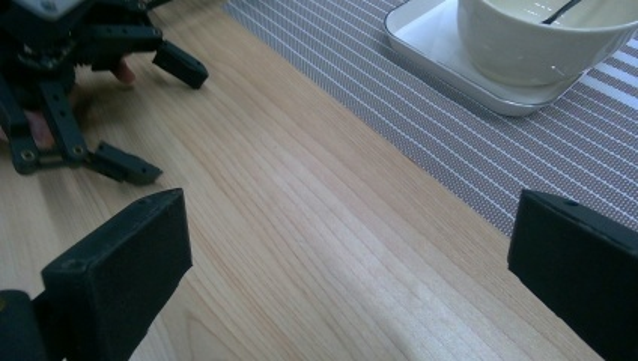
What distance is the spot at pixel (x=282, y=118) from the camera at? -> around 25.3 centimeters
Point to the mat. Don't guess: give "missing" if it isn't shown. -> (x=361, y=98)
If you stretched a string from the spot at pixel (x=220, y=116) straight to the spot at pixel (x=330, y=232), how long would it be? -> around 13.2 centimeters
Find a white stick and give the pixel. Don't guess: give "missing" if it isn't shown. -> missing
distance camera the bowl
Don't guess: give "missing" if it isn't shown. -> around 19.4 centimeters
